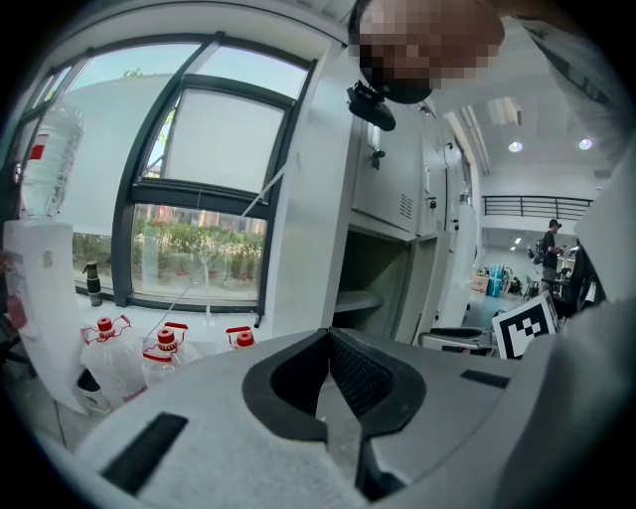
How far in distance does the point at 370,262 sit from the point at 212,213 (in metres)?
0.88

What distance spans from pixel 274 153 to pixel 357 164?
0.81 m

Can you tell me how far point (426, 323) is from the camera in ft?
0.67

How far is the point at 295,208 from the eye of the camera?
527 mm

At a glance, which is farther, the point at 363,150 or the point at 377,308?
the point at 377,308

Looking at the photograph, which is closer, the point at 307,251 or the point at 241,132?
the point at 307,251

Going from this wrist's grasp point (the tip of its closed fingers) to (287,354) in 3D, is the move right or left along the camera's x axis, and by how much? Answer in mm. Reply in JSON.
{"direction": "left", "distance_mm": 27}

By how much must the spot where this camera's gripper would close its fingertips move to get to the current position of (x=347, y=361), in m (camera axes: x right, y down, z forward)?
(0.008, 0.013, -0.028)

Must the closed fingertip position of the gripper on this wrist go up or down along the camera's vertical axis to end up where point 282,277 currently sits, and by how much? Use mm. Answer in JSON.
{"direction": "down", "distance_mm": 37}

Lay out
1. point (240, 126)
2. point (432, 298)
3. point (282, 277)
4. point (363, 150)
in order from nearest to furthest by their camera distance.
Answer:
point (432, 298)
point (363, 150)
point (282, 277)
point (240, 126)

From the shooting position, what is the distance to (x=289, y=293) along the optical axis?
48.5 cm

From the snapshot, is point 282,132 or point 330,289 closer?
point 330,289

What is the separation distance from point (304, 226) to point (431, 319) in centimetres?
37.6

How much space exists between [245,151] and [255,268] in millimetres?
760

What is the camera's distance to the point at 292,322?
440 mm

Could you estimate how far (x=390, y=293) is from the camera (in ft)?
1.58

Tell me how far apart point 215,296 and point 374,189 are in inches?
40.20

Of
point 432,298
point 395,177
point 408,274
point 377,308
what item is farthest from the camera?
point 377,308

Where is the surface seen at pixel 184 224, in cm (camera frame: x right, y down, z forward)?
(-79.2, -17.6, 67.6)

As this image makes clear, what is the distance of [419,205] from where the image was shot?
435mm

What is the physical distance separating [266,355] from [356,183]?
0.32 metres

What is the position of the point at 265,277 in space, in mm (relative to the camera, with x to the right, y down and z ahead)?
(-338, 139, 864)

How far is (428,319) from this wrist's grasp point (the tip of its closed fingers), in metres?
0.20

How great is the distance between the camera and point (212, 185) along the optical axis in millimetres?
686

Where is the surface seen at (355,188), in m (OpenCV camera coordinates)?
(0.069, -0.139, 0.295)

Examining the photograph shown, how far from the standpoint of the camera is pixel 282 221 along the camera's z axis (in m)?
0.72

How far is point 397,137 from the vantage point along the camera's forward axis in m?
0.35
